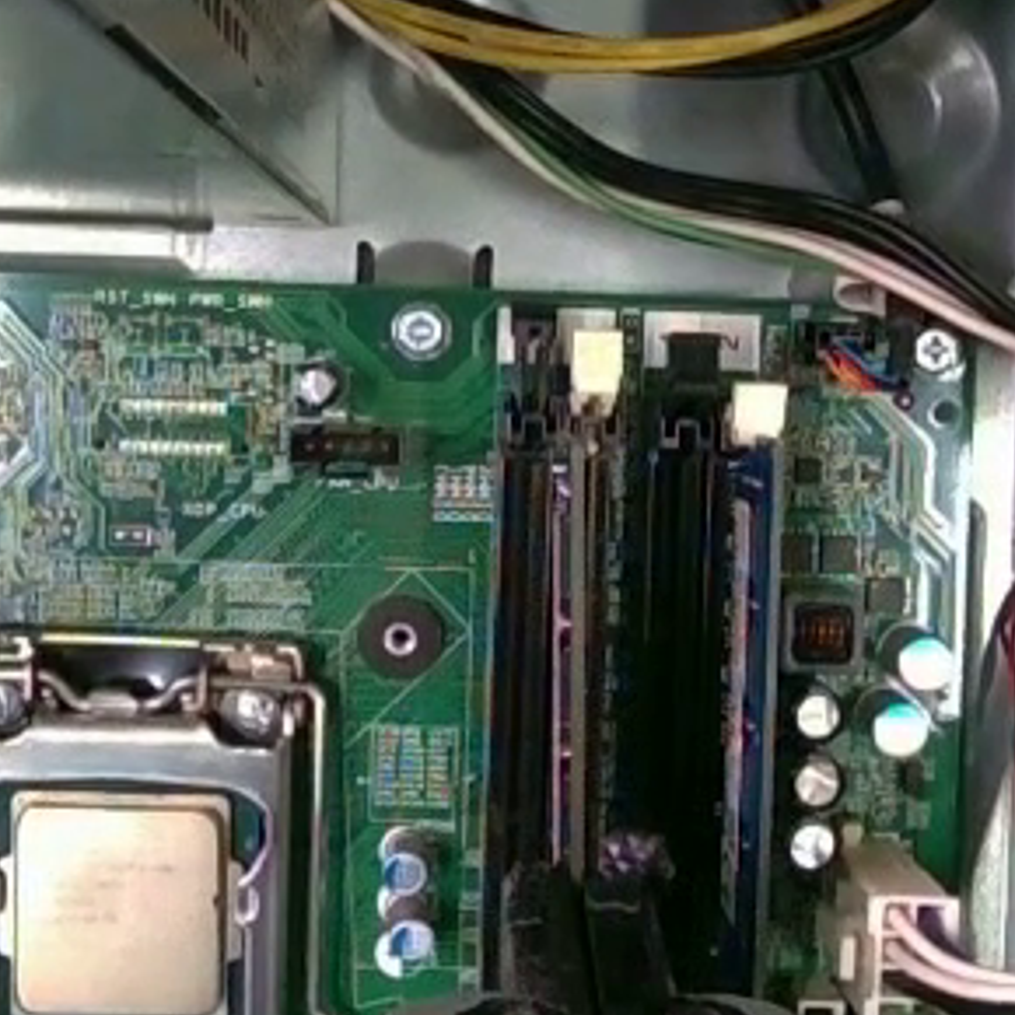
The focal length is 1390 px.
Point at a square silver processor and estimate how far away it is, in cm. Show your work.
Pixel: (120, 876)
Edges: (8, 908), (225, 908)
Size in the image = 225 - 8 = 217 px
Actual size ≈ 3.0 cm
Depth = focal length × actual size / size in the image = 1390 × 3.0 / 217 = 19.2 cm
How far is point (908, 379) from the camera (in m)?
0.197
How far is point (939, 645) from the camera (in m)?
0.190
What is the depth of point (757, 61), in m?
0.171
